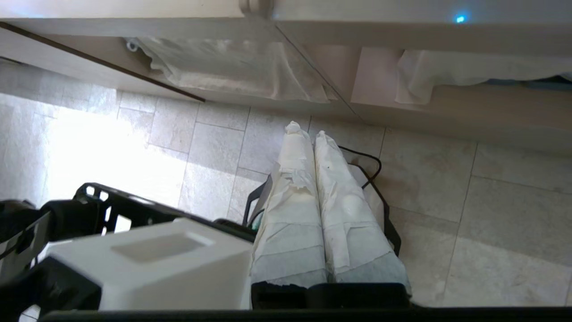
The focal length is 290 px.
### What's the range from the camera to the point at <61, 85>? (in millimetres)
The camera is 1916 millimetres from the point at <61, 85>.

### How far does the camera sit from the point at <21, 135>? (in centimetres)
Maybe 202.5 centimetres.

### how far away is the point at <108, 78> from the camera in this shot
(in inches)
About 50.7 inches from the camera.

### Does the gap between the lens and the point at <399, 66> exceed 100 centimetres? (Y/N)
N

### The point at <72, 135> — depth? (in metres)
Estimated at 1.905 metres.

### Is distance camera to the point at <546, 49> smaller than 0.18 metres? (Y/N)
N

